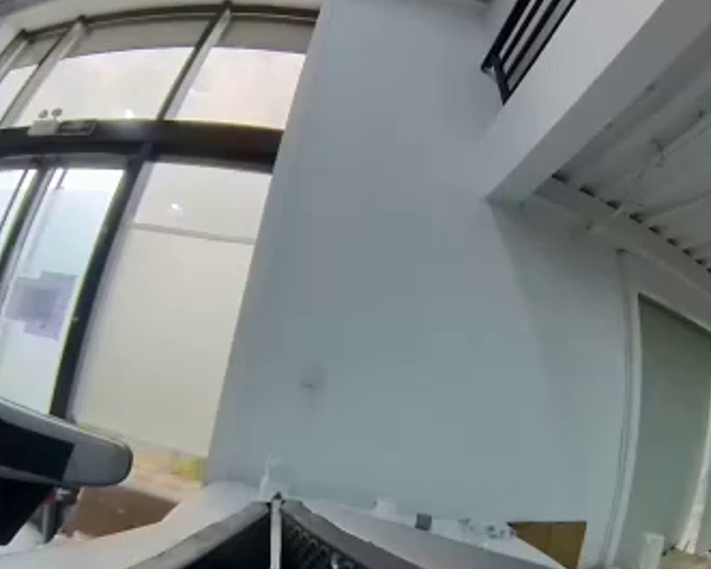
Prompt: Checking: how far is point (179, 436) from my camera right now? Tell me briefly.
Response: The depth of point (179, 436) is 1.39 meters.

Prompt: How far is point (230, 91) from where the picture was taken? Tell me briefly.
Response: The distance from the camera to point (230, 91) is 2.18 meters.

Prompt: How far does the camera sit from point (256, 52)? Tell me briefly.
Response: In this image, the depth of point (256, 52) is roughly 2.40 meters.

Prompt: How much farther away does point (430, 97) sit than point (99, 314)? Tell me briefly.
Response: Point (430, 97) is farther from the camera than point (99, 314) by 0.58 meters.

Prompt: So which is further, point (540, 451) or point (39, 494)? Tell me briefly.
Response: Of point (540, 451) and point (39, 494), the one sitting further away is point (540, 451).

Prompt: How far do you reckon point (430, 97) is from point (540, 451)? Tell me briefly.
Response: Between point (430, 97) and point (540, 451), the distance is 2.14 meters.

